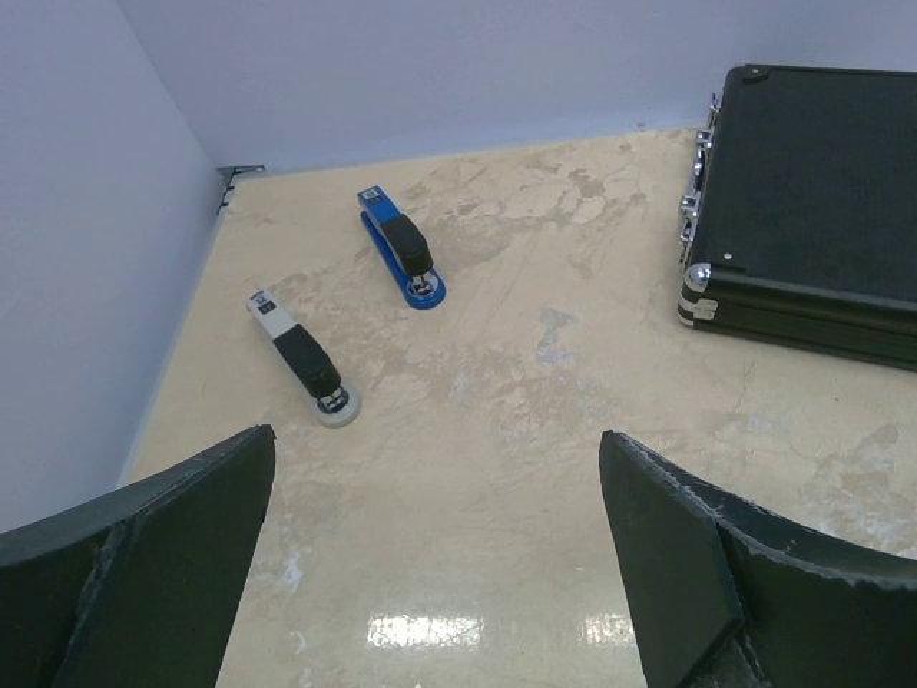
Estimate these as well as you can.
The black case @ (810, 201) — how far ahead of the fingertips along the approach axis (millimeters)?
287 millimeters
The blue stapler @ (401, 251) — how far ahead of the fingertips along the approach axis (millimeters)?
290 millimeters
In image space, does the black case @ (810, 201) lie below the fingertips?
no
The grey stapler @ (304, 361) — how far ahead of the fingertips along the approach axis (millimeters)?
187 millimeters
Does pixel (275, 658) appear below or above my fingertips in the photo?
below
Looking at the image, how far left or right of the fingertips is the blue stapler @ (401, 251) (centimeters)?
4.4 centimeters left
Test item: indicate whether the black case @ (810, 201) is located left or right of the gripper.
right
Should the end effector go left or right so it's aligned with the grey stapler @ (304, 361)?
left
